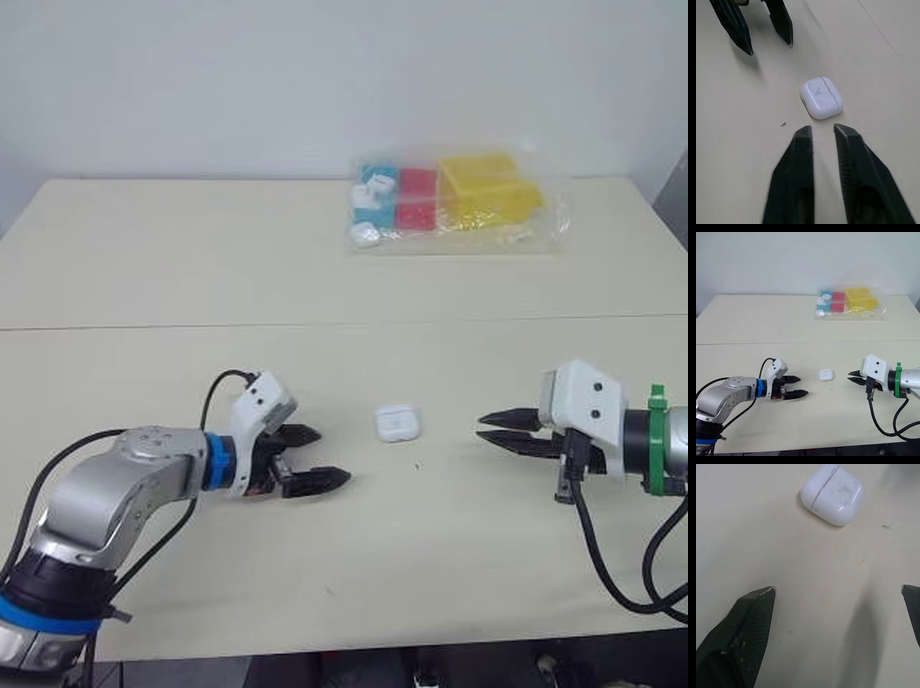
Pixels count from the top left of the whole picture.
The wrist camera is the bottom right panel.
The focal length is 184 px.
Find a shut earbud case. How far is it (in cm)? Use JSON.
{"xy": [832, 494], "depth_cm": 13.7}
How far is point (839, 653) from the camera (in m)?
0.111
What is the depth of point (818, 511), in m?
0.142
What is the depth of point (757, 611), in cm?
7.5
